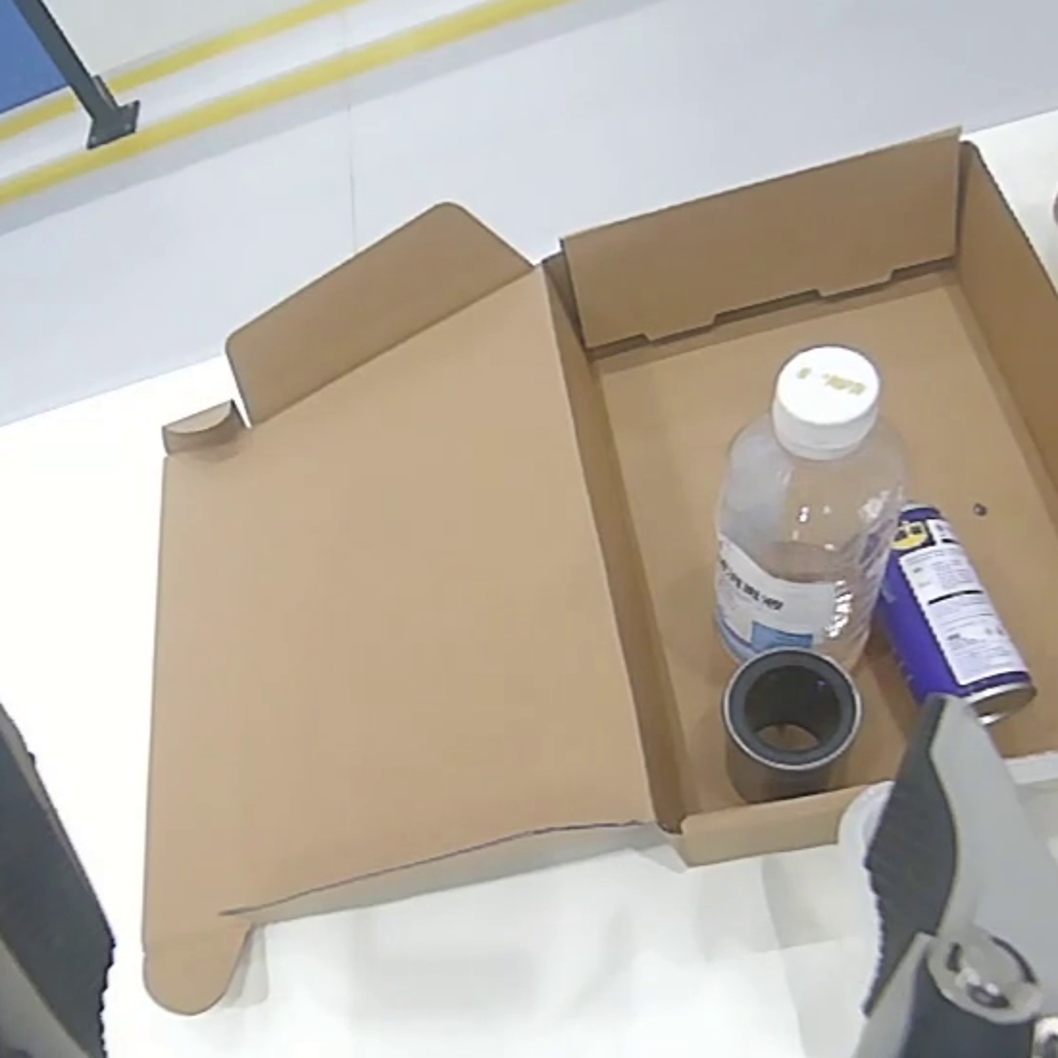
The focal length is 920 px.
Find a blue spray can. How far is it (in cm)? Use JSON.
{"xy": [955, 606], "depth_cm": 37.4}
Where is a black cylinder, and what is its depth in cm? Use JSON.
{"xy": [799, 724], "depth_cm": 36.9}
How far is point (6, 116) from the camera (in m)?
2.34
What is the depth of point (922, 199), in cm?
46.0
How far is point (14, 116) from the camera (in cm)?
233.7
